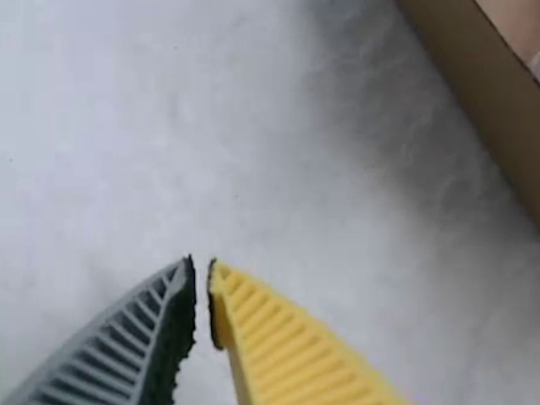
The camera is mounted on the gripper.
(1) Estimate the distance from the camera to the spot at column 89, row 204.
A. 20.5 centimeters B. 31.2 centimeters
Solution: A.
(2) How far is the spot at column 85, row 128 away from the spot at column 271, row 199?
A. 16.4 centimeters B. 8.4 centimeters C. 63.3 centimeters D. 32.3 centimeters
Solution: B.
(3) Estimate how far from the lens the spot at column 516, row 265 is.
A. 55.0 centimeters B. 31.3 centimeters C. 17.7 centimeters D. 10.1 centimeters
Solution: C.
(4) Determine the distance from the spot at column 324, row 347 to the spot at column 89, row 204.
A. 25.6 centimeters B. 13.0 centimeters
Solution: B.
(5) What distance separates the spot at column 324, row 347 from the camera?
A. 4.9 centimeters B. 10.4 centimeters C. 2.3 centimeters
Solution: B.
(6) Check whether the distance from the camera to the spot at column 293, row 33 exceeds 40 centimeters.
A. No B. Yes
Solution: A.
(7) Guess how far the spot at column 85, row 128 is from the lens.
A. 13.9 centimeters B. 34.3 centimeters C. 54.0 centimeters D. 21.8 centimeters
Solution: D.
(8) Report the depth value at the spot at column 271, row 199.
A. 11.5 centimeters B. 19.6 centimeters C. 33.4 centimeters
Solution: B.
